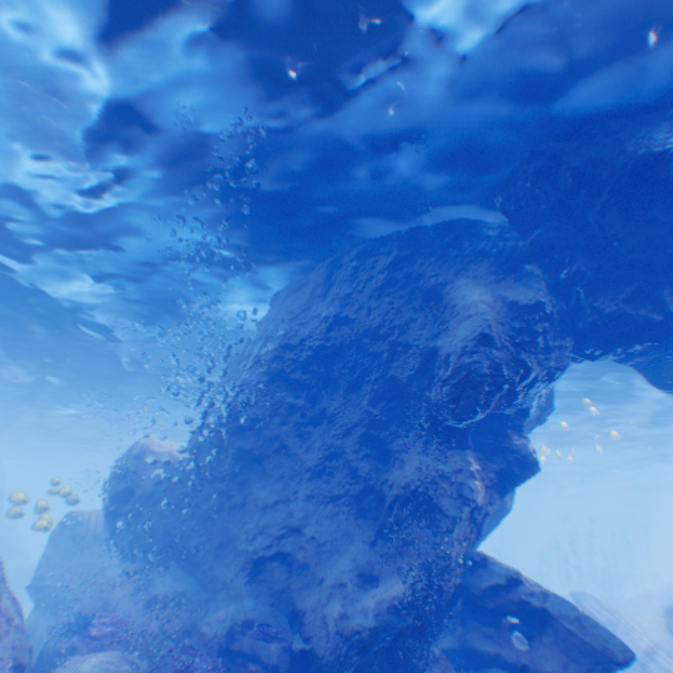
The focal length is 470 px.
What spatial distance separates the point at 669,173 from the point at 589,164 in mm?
1234

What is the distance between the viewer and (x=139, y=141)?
9.44 meters

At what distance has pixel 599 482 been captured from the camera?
5252 centimetres

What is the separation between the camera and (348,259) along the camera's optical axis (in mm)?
12143

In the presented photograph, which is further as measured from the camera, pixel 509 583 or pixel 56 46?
pixel 509 583

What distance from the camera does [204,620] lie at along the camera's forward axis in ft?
34.8

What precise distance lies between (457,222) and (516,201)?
1.54 m

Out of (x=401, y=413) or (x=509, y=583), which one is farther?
(x=401, y=413)

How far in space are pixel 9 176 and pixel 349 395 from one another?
882 centimetres

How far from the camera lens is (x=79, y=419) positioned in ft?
106

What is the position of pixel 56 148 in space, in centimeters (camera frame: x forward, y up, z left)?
(970, 358, 544)

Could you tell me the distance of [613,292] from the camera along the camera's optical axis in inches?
377

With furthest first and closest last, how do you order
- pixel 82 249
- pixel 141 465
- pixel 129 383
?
pixel 129 383, pixel 141 465, pixel 82 249

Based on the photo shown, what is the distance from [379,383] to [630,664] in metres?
18.0

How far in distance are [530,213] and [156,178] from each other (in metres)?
7.73

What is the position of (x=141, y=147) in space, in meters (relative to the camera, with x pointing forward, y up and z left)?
(9.57, 3.56, 3.75)

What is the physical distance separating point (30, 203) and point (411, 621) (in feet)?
40.1

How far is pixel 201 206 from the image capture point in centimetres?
1109

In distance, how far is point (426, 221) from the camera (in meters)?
11.2

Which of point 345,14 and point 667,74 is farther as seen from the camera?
point 667,74

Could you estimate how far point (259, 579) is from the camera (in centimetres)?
1075

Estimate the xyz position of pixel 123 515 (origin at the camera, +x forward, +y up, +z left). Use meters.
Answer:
(13.78, -5.45, 6.42)

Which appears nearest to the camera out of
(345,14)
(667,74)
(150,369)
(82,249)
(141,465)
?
(345,14)
